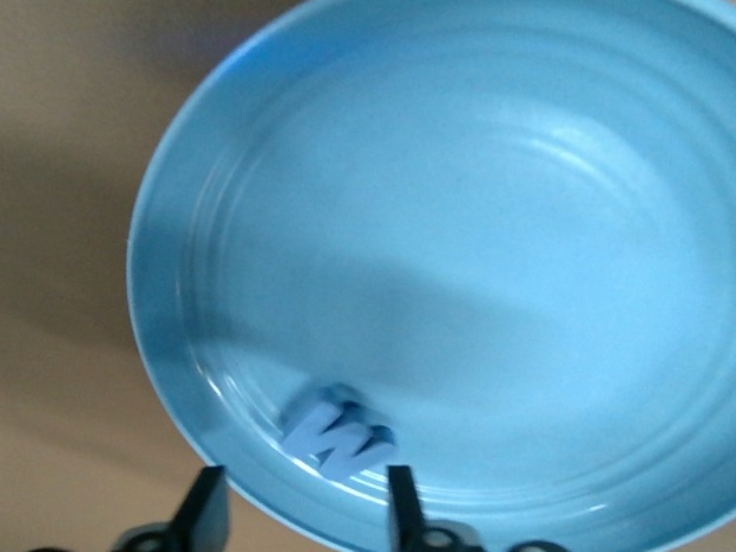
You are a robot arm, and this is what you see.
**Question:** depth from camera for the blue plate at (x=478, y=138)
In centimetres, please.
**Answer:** around 14.1 centimetres

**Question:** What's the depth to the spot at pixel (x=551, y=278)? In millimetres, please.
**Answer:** around 157 millimetres

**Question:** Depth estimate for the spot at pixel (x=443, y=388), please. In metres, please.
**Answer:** around 0.179 metres

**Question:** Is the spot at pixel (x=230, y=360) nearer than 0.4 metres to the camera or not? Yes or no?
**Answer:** yes

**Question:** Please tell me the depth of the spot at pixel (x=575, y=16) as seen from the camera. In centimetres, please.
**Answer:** around 11.8 centimetres

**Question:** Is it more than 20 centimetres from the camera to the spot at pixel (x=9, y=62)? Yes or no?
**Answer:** no

